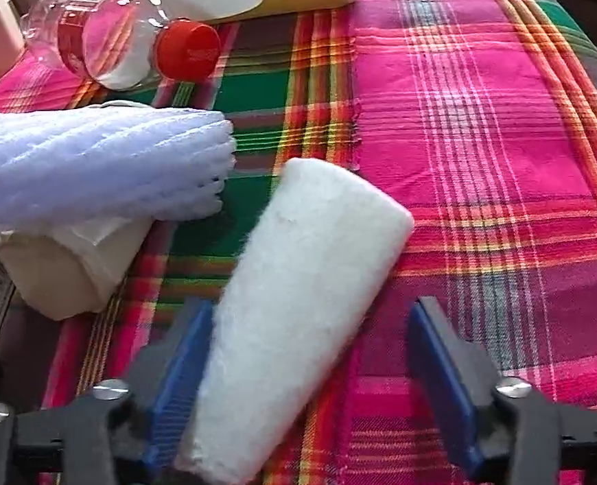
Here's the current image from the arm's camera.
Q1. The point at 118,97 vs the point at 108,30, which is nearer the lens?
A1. point at 108,30

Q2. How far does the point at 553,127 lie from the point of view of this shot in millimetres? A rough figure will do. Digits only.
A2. 151

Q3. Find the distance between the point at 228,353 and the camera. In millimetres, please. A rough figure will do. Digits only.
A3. 105

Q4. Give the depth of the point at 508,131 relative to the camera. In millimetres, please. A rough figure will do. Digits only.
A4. 155

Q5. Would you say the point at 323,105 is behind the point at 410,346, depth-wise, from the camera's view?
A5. yes

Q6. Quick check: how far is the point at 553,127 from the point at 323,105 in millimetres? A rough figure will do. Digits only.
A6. 102

